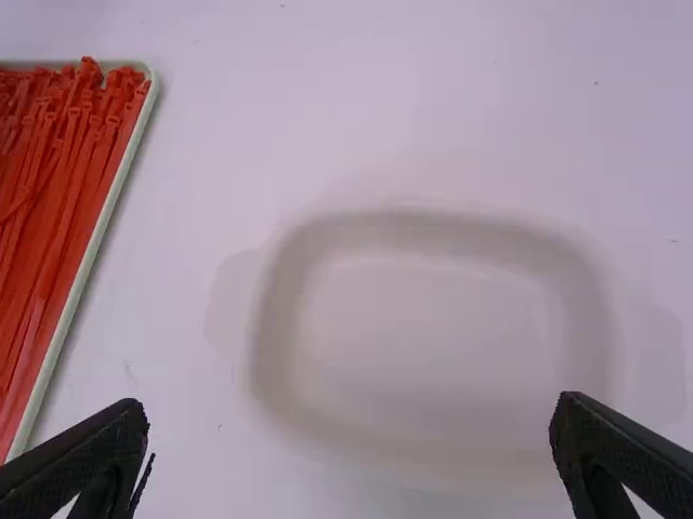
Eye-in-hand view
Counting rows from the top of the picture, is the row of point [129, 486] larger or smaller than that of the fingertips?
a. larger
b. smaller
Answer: a
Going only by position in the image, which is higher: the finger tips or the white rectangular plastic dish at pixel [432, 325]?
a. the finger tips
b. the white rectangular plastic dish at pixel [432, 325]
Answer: b
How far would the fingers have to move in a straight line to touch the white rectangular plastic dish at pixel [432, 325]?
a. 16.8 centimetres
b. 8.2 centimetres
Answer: a
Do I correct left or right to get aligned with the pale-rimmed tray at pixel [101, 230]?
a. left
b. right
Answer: a
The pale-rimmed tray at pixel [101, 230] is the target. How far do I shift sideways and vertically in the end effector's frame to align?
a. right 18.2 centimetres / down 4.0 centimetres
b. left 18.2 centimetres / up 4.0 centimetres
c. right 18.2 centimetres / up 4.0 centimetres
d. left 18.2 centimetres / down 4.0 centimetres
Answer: d
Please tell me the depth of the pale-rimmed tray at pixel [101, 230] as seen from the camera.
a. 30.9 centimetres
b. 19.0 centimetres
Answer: a
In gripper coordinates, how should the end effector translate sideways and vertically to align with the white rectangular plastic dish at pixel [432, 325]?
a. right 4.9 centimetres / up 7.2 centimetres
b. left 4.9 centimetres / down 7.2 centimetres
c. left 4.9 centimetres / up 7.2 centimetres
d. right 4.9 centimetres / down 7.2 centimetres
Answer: d
